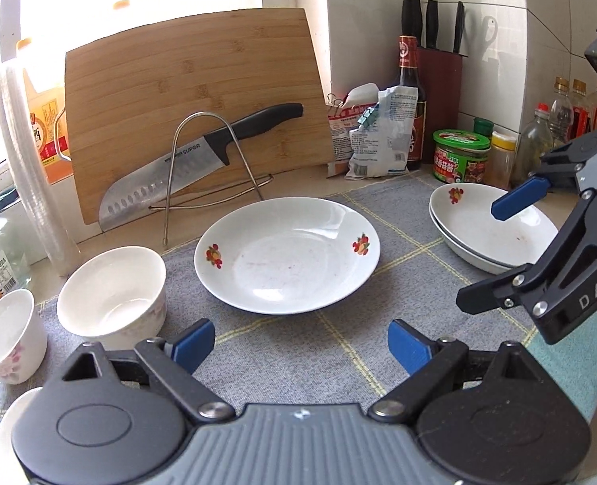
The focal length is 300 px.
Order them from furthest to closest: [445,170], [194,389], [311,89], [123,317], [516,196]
1. [445,170]
2. [311,89]
3. [123,317]
4. [516,196]
5. [194,389]

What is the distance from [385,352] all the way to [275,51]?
385mm

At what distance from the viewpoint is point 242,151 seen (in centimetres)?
34.6

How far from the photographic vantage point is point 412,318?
0.233 metres

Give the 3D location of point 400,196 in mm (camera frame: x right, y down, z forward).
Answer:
(148, -68, 412)

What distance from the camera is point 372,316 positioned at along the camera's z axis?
0.238 m

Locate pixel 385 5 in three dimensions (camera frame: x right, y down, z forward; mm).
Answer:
(166, -461, 424)

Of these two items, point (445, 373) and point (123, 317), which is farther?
point (123, 317)

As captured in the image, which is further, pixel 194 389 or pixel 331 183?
pixel 331 183

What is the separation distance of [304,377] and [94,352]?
152 millimetres

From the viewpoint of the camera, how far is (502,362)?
0.071 metres

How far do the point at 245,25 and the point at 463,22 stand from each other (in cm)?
39.9

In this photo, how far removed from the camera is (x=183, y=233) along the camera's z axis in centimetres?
36.7

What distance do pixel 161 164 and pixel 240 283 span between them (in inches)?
6.99

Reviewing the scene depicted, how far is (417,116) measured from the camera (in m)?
0.438

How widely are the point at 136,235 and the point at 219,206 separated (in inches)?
5.05

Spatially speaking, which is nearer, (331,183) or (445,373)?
(445,373)

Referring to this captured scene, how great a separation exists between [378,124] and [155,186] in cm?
33.4

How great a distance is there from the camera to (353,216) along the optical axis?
0.316 m

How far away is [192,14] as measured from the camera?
16.98 inches

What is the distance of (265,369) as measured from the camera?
205 mm

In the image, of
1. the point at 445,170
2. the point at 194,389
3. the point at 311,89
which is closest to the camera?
the point at 194,389

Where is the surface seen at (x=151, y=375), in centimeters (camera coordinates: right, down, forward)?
(-4.3, 3.9, 7.4)
